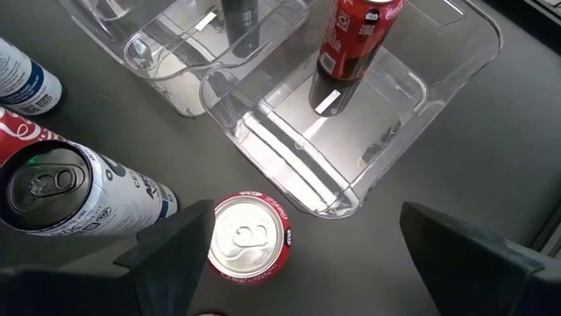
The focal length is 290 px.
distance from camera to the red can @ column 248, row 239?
8 inches

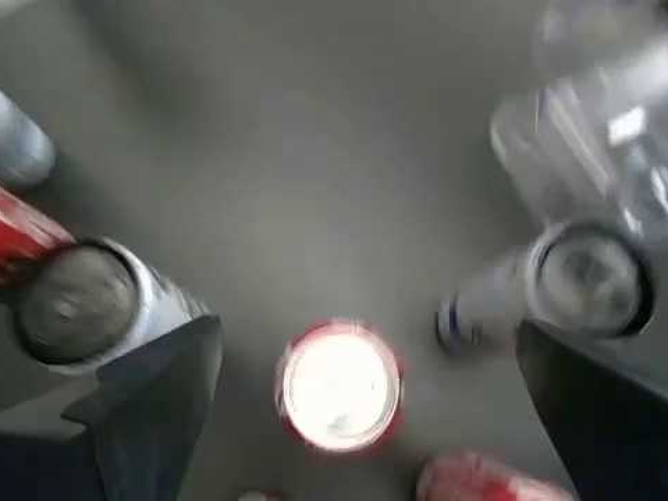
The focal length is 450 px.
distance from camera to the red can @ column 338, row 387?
8 inches

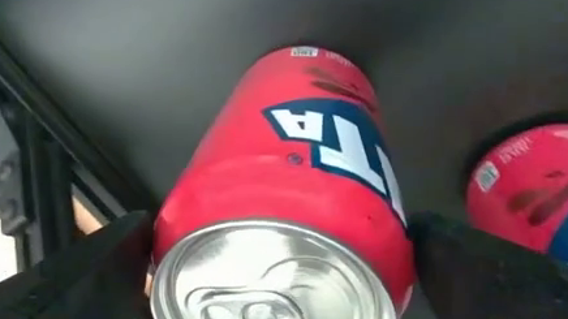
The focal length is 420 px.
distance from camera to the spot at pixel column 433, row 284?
4 inches

